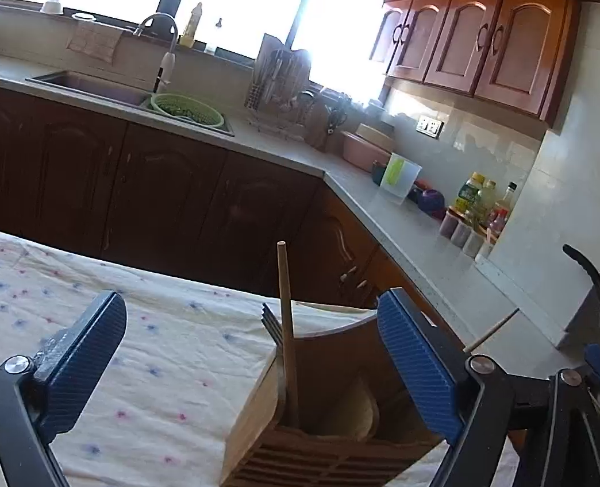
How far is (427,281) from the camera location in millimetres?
723

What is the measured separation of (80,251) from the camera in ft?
3.883

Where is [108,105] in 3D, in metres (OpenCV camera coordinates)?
(-0.606, -0.431, 0.949)

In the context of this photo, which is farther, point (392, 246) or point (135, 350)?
point (392, 246)

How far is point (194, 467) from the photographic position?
259mm

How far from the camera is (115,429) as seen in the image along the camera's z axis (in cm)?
25.2

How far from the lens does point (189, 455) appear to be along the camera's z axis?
0.268 m

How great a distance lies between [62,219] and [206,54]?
978 millimetres

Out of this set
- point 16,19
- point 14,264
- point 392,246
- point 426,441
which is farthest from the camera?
point 16,19

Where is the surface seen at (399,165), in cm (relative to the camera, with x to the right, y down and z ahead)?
(35.7, -26.4, 119.9)

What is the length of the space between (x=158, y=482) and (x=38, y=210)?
1219mm

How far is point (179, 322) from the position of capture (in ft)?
1.339

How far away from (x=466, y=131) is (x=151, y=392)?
1.495 m

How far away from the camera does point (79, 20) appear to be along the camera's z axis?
3.768ft

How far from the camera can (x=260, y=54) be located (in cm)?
140.6

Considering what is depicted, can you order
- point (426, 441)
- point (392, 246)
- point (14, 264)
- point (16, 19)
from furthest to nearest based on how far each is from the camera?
point (16, 19) → point (392, 246) → point (14, 264) → point (426, 441)

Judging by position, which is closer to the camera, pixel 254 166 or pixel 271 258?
pixel 254 166

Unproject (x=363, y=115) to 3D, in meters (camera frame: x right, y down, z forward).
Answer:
(0.353, -0.671, 1.788)

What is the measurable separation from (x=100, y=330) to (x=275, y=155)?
1166mm

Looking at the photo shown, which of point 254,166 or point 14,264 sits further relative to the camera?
point 254,166

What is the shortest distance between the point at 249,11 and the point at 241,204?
1075 millimetres

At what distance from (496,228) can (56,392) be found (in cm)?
118.8

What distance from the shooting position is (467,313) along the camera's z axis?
65.1 centimetres
